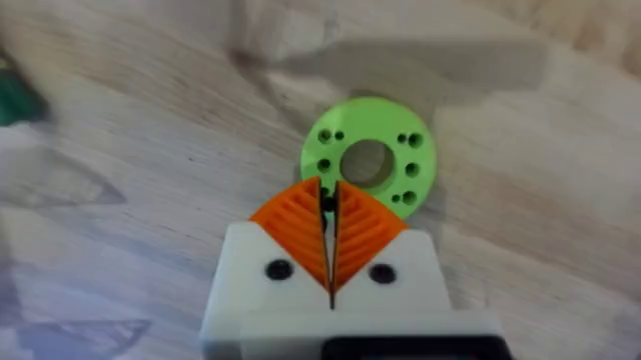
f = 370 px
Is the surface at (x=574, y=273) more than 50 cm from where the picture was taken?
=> Nope
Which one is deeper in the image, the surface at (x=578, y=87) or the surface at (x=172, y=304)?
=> surface at (x=172, y=304)
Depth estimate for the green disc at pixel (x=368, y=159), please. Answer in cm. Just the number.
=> 26.0
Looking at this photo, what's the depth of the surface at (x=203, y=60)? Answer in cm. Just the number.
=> 24.7
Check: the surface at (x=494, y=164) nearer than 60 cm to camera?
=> Yep
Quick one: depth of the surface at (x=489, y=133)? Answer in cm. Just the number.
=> 25.7
